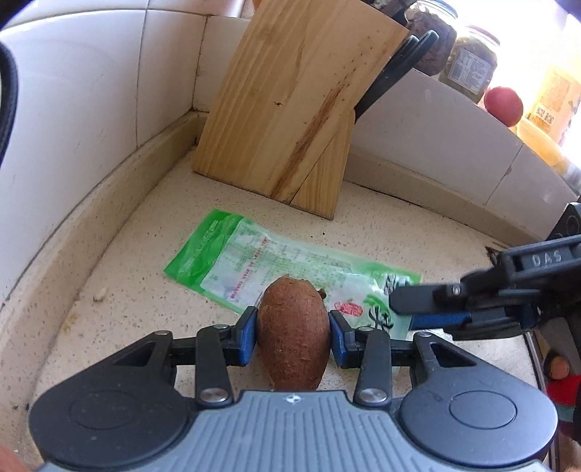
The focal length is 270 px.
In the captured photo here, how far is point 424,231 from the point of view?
309mm

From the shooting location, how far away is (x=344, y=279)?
0.685 feet

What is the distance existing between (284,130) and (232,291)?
0.138 meters

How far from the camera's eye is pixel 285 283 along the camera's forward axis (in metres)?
0.135

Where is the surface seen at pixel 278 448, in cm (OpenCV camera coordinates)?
(-0.3, 3.9, 4.5)

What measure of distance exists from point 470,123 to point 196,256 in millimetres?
354

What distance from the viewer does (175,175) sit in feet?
0.827

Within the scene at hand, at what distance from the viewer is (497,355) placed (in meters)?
0.197

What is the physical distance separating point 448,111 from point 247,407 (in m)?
0.360

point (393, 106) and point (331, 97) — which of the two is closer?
point (331, 97)

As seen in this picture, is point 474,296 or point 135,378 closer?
point 135,378

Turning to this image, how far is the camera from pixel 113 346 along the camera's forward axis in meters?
0.127

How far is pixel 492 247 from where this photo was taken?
0.346 m

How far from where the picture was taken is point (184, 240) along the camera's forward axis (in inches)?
7.80

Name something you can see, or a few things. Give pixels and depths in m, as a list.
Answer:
- wooden knife block [290,108]: 0.200 m
- green plastic wrapper [254,260]: 0.203 m
- brown sweet potato [293,332]: 0.116 m
- speckled counter [127,290]: 0.155 m

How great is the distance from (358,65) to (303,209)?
0.473ft

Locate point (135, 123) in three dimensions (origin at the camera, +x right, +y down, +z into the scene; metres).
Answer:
(-0.133, -0.109, 0.183)

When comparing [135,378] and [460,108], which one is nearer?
[135,378]
